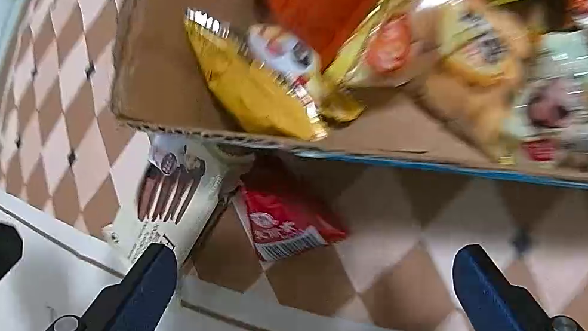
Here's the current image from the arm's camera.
If the small red sachet @ (283, 219) and the white chocolate-stick packet @ (168, 207) traded places in a tray, with the white chocolate-stick packet @ (168, 207) moving to where the small red sachet @ (283, 219) is, which way in the image would the white chocolate-stick packet @ (168, 207) move, left or right? -> right
If the gripper drifted off the small red sachet @ (283, 219) and ended up over the white chocolate-stick packet @ (168, 207), which way did it drift, left or right? -> left
